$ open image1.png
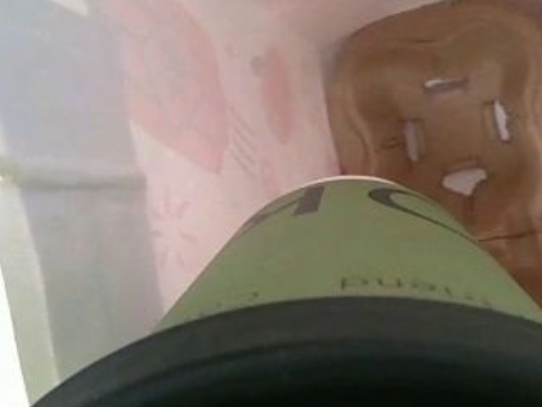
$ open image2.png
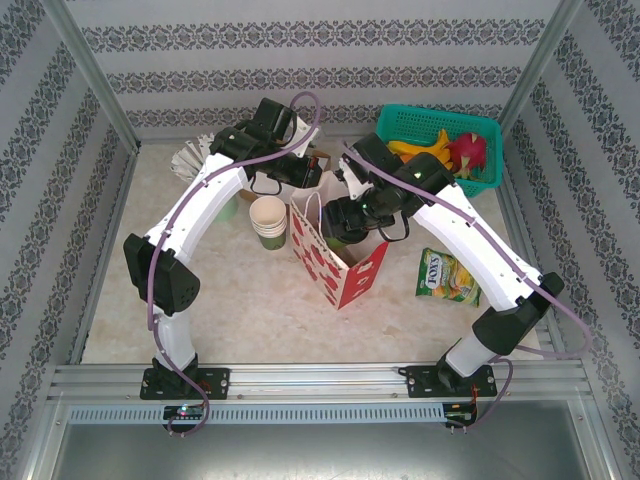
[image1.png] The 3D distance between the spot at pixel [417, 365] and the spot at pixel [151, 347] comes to 0.025 m.
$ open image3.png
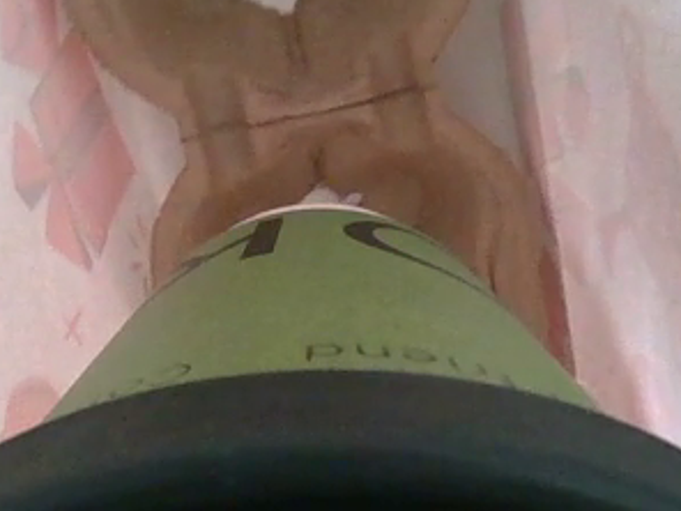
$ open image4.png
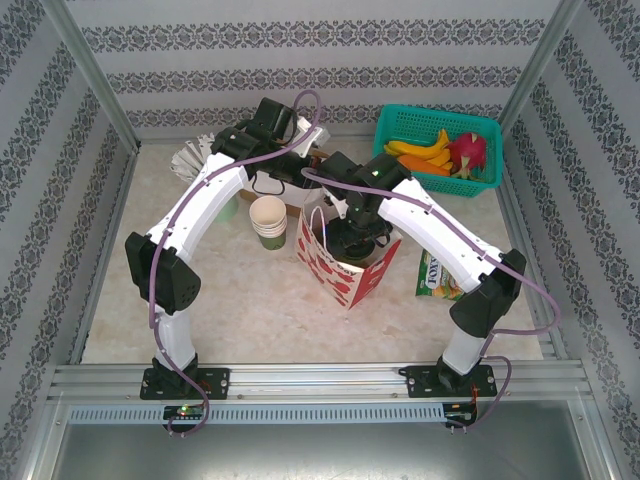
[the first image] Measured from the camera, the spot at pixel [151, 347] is 0.063 m away.
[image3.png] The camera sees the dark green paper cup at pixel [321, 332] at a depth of 0.079 m.
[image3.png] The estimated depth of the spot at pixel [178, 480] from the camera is 0.054 m.
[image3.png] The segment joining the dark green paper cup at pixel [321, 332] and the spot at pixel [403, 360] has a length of 0.009 m.
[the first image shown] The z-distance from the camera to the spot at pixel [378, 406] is 0.059 m.
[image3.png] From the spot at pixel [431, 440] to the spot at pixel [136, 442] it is 0.018 m.
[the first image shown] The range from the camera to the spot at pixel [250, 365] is 0.056 m.
